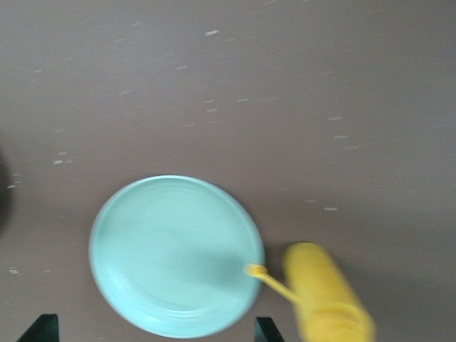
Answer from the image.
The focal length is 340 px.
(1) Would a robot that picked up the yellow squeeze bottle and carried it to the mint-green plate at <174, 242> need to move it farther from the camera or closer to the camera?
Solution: Farther.
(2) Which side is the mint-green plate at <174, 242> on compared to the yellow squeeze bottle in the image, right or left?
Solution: Left.
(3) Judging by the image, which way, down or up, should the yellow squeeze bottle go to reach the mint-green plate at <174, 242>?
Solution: Up.
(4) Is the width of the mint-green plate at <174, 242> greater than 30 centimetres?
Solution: No.
